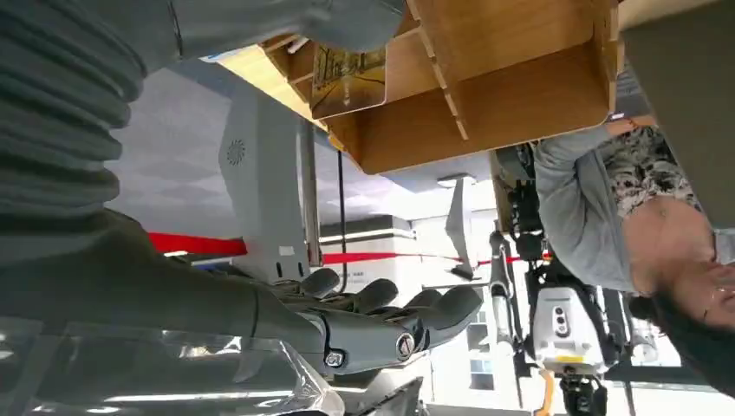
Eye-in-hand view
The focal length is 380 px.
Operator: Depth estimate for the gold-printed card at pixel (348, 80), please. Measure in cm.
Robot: 22.9cm
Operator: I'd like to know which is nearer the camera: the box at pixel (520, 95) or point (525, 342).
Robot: The box at pixel (520, 95)
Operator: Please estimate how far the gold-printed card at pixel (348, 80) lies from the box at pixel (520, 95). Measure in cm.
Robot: 13.4cm
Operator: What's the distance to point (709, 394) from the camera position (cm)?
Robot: 458.8cm
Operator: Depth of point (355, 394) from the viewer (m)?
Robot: 5.311m
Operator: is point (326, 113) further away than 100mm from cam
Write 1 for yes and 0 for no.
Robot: 1
